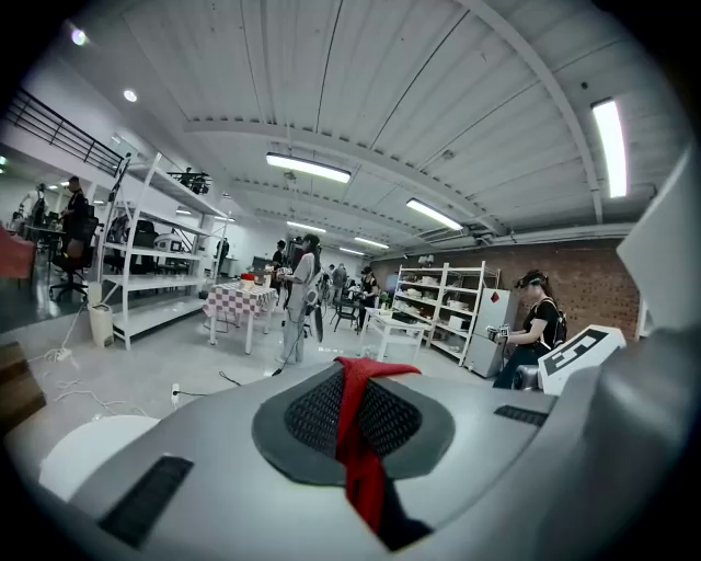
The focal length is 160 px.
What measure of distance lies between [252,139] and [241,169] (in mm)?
1060

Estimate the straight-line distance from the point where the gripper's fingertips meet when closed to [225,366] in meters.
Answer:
1.917

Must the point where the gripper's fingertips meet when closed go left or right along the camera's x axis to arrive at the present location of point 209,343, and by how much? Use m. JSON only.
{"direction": "left", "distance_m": 1.661}

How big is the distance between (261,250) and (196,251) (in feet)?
7.799

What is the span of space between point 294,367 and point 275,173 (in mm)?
3284

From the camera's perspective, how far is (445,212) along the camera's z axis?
2647 millimetres

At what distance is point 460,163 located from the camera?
151.7cm

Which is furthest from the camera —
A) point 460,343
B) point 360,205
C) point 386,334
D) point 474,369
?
point 360,205

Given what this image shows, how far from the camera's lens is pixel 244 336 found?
2106 mm

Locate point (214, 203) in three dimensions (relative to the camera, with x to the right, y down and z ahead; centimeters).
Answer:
(-266.2, -164.8, 267.2)

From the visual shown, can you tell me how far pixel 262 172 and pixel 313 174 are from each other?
1070mm

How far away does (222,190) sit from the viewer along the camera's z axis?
2.764 meters

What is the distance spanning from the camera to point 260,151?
202.5cm

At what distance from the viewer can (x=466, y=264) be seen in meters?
3.275

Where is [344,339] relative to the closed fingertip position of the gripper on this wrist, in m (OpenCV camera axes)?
(0.002, 0.994, 2.880)

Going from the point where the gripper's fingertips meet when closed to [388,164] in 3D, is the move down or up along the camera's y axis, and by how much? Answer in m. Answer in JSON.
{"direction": "up", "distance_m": 1.567}

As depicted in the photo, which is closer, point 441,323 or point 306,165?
point 306,165

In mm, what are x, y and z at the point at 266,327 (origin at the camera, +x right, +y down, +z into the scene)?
(-1235, 702, 2454)

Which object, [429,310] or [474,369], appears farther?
[429,310]

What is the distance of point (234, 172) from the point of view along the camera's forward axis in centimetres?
266.1

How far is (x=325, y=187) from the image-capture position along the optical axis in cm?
301.2

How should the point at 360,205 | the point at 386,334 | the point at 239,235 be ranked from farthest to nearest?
the point at 239,235 > the point at 360,205 > the point at 386,334

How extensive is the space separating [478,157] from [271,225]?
17.007 feet

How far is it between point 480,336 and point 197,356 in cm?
394.2

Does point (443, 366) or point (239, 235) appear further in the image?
point (239, 235)

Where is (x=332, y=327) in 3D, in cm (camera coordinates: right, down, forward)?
(-25.7, 97.9, 359.8)

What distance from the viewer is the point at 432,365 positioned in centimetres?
238.5
